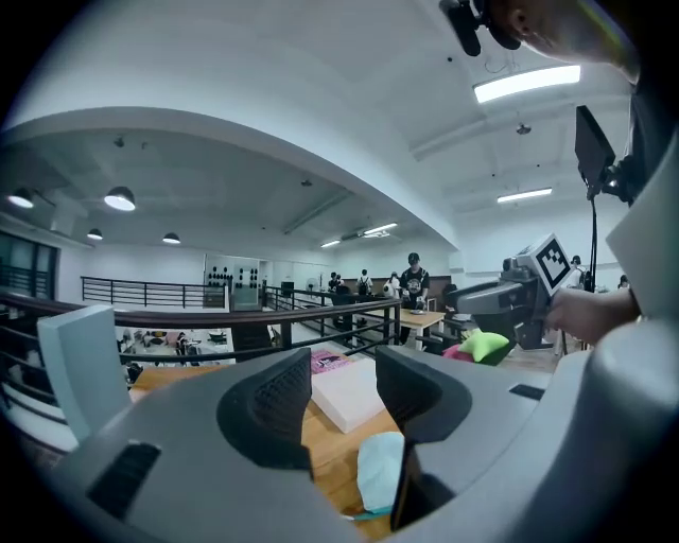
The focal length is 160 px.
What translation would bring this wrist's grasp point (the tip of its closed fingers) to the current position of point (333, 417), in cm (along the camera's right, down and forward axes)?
(-2.7, 37.9, 25.4)

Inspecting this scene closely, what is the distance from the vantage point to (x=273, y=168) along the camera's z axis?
107.83 inches

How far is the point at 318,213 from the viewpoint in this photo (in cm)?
457.5

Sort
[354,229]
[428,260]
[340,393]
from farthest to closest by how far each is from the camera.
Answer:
[354,229], [428,260], [340,393]

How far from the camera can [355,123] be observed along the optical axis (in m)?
1.442

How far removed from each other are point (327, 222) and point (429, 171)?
3.539 m

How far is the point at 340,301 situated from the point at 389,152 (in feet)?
7.954

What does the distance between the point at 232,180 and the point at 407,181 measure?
3.571 metres

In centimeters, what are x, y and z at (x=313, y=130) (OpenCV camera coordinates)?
(-21.8, -112.8, 105.5)

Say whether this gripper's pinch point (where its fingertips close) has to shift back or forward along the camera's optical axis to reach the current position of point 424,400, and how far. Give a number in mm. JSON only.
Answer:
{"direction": "back", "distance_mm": 58}

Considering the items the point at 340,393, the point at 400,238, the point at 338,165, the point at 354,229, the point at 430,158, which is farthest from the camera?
the point at 354,229

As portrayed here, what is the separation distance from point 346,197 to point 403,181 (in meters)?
1.922

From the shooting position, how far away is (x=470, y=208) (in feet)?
11.711

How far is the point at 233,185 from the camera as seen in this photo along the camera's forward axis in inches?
121.33

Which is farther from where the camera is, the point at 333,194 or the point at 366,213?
the point at 366,213

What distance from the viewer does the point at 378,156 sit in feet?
5.386

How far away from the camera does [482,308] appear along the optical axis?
0.562 feet

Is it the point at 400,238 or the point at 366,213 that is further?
the point at 400,238

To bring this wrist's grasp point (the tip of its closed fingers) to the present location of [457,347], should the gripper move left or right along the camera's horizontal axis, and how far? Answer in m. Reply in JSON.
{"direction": "right", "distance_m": 0.847}

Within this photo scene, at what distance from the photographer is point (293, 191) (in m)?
3.642

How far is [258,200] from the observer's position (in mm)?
3904

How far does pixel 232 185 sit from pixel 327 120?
3.101m

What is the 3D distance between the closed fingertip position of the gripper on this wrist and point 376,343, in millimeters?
1593

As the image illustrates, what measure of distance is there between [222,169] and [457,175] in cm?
489.1

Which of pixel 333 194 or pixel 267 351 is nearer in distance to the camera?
pixel 267 351

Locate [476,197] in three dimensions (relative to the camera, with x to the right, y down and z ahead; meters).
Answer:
(3.447, -1.797, 3.105)

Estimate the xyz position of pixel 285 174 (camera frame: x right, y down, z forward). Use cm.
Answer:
(-114.2, -199.0, 298.2)
